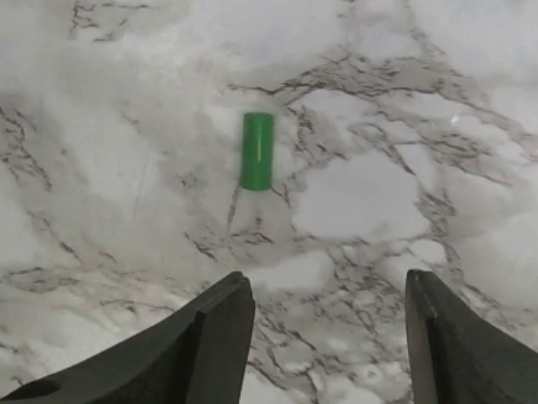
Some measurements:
Query: How far away from the fingertips is the green cap?
A. 14.4cm
B. 6.7cm
C. 9.8cm
D. 21.0cm
Result: C
